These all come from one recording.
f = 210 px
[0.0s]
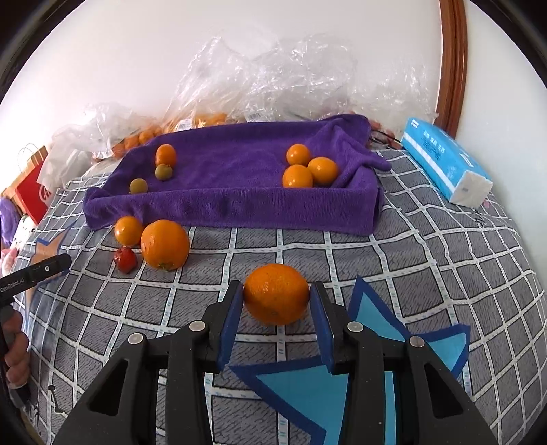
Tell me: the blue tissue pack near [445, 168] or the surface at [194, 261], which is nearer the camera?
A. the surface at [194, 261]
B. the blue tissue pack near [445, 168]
A.
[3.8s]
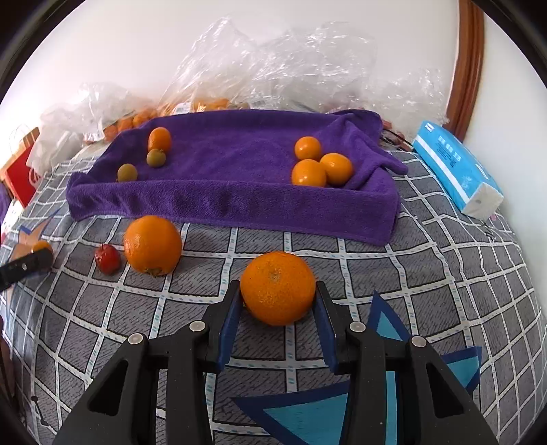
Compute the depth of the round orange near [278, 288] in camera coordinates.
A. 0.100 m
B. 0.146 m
A.
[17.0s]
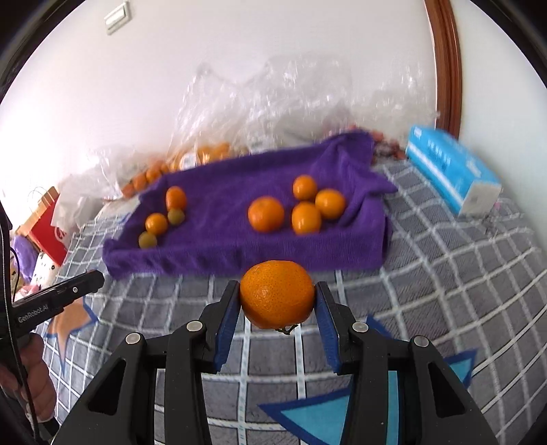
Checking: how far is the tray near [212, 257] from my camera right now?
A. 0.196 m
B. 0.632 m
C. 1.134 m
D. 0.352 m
A.
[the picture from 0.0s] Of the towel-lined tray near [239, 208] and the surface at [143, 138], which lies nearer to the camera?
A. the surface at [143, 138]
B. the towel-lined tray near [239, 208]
B.
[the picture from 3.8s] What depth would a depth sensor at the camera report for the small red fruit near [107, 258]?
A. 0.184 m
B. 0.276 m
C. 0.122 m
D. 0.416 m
C.
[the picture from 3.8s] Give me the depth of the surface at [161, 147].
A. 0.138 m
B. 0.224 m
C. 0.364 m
B.
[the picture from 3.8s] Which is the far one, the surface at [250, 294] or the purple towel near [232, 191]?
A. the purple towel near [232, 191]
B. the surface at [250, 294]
A.
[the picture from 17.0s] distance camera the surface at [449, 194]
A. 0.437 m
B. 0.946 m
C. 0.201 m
C.
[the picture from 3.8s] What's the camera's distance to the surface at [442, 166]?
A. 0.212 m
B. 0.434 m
A.
